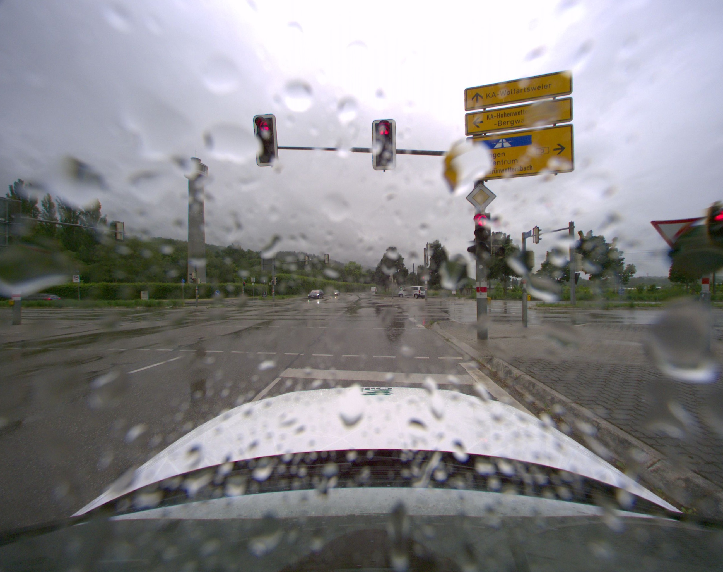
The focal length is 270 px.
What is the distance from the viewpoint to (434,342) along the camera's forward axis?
7443 millimetres

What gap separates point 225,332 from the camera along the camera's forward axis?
31.4 feet

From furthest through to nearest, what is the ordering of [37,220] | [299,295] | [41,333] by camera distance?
[299,295] > [37,220] > [41,333]

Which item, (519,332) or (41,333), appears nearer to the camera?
(519,332)

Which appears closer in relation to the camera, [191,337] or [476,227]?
[476,227]

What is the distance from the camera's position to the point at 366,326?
1054 centimetres

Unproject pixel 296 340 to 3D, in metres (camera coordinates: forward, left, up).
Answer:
(7.85, 2.02, -1.59)

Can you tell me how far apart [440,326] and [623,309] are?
568 inches

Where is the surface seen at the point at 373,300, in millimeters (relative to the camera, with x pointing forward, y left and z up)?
(30972, -800, -1822)

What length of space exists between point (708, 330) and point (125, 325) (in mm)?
21956

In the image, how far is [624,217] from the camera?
7142 millimetres

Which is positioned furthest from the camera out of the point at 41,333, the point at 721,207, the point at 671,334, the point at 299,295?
the point at 299,295

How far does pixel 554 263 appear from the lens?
5020cm

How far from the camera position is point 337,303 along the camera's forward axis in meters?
27.1

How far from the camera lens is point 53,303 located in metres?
27.2

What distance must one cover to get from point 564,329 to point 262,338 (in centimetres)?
1001

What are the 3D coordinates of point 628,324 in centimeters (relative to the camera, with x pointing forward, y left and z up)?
(962, -929, -140)

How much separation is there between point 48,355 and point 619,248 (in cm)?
5545

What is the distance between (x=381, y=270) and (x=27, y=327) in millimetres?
45735

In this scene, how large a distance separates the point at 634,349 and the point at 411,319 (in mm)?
7622

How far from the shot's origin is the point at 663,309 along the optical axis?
52.3ft

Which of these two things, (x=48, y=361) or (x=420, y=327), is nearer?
(x=48, y=361)

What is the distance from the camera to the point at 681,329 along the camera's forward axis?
27.6ft
